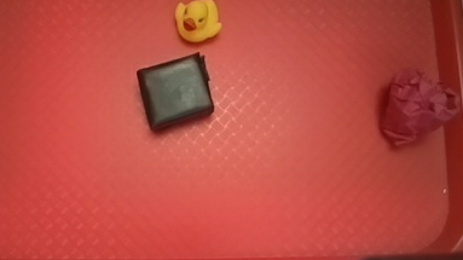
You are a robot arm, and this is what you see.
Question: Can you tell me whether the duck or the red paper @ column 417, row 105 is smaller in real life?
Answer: duck

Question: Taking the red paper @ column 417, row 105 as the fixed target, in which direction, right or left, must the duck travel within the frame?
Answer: right

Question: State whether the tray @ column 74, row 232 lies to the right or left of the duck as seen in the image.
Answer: left

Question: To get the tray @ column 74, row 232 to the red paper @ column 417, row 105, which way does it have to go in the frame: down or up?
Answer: up

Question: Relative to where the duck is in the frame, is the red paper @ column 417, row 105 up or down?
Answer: down

